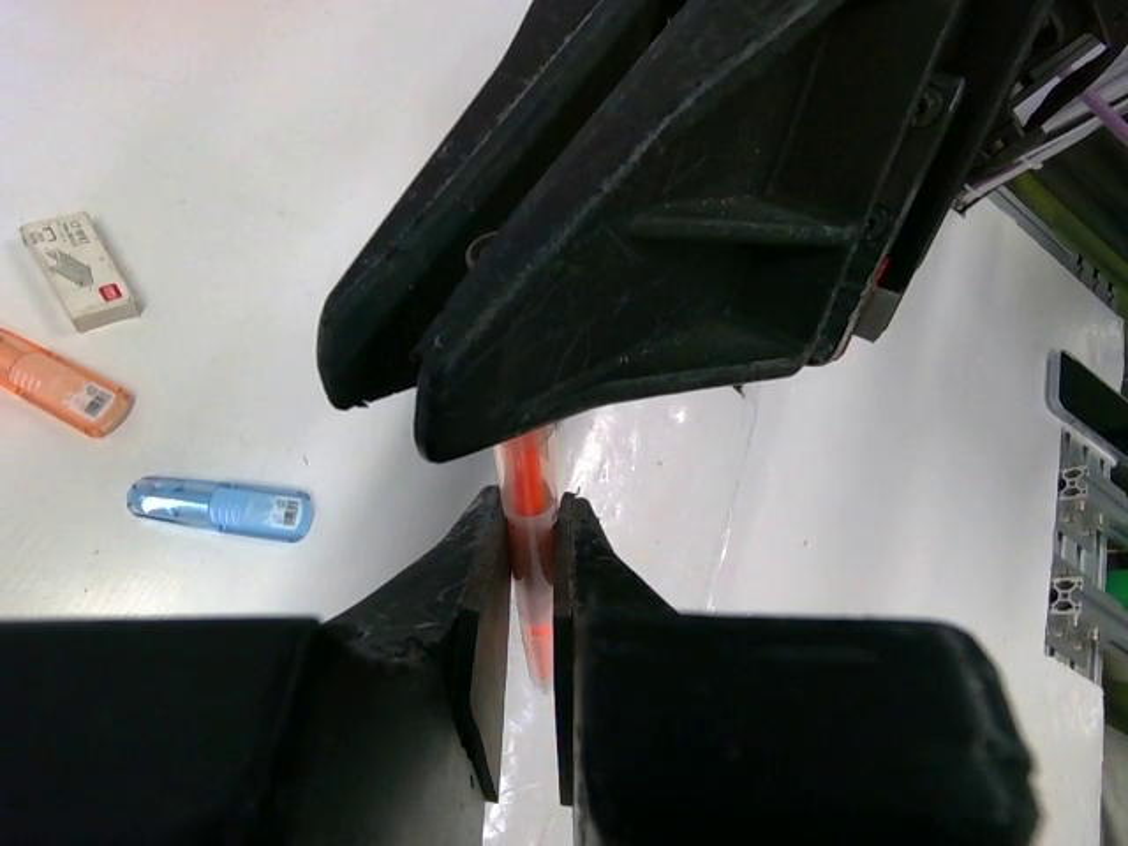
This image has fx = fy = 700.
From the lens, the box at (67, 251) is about 339 mm away.
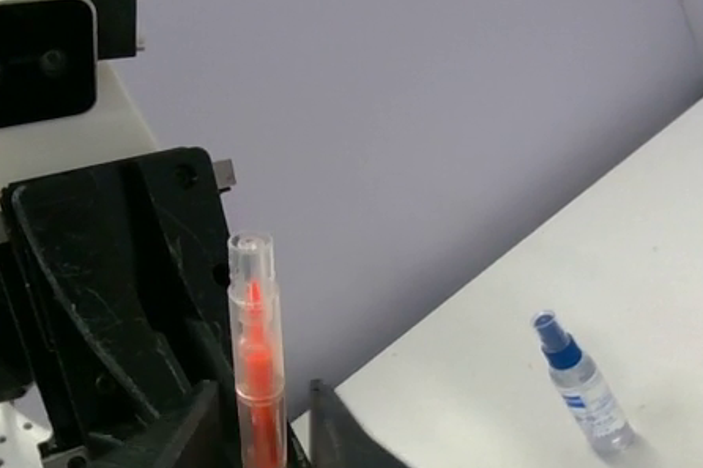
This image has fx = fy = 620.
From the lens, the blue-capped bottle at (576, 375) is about 423 mm away.
